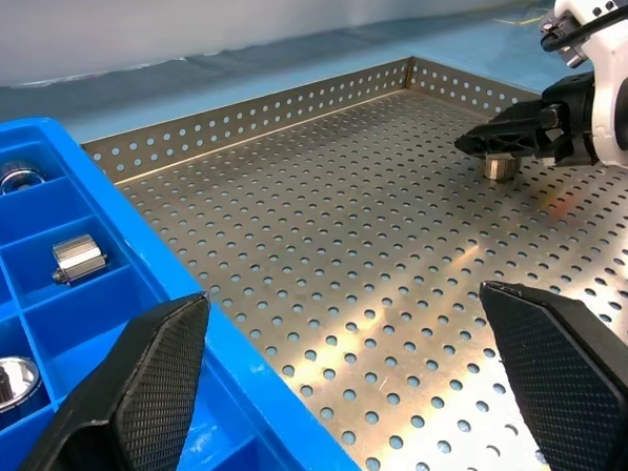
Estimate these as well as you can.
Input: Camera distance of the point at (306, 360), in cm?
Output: Maybe 21.5 cm.
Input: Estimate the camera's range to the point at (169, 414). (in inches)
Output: That's 3.0 in.
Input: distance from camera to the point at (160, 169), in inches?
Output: Estimated at 14.5 in.
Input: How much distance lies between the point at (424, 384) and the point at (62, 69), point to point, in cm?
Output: About 58.2 cm.
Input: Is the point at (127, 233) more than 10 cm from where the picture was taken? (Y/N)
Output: Y.
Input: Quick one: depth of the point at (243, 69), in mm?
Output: 569 mm or so.
